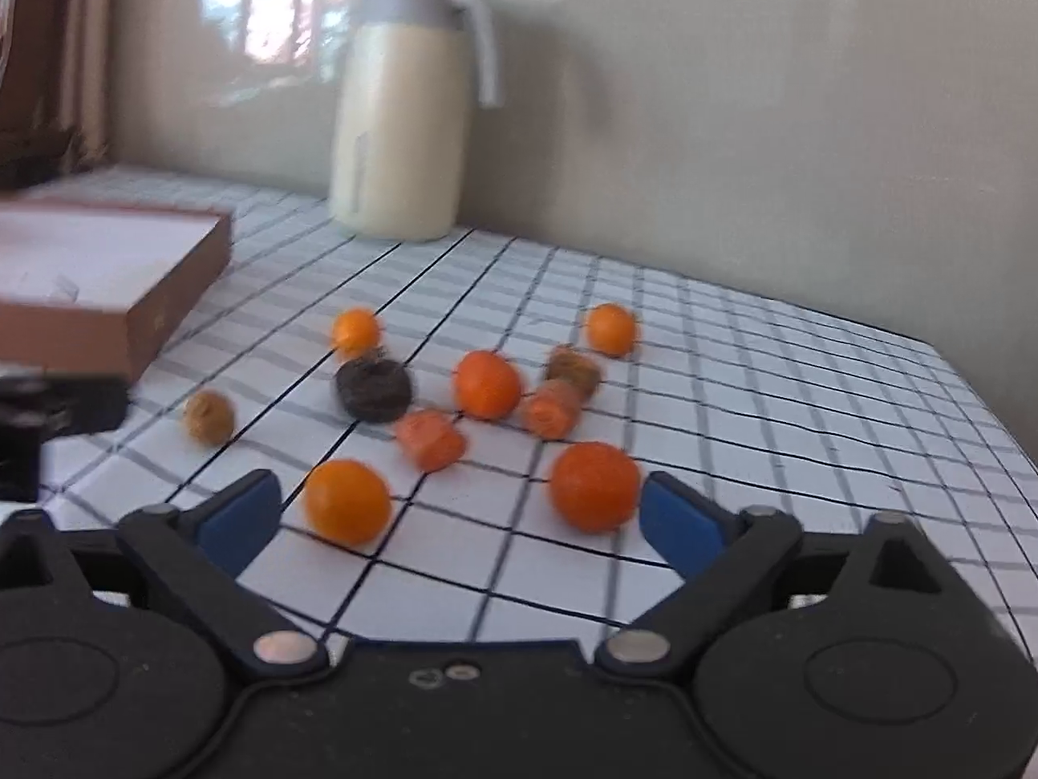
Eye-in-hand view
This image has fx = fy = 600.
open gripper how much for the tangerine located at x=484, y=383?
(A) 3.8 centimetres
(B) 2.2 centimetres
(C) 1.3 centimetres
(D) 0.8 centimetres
(A) 3.8 centimetres
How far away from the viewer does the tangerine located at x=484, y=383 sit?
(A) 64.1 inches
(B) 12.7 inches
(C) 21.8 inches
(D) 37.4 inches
(B) 12.7 inches
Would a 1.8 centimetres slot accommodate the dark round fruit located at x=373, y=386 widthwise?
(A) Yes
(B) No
(B) No
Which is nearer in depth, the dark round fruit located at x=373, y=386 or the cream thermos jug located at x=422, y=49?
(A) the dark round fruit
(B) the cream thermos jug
(A) the dark round fruit
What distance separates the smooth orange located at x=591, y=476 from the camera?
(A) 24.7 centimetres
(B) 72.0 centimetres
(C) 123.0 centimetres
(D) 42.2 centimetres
(A) 24.7 centimetres
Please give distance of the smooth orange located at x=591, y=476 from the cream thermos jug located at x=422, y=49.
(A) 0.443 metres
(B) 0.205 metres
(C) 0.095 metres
(A) 0.443 metres
